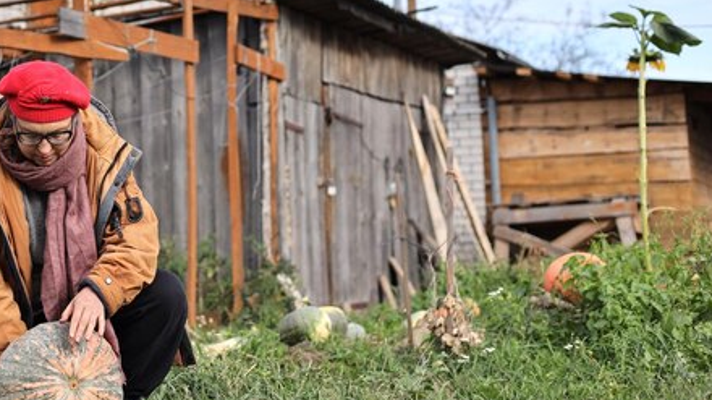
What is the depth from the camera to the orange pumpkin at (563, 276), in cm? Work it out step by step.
Opposite edges: (585, 252), (554, 296)
Physical size parallel to the image plane ~ 29.7 cm
Size in pixels = sqrt((585 - 554)**2 + (296 - 252)**2) = 54 px
Focal length ~ 1260 px
Depth = focal length * physical size / size in pixels = 1260 * 29.7 / 54 = 693.0 cm
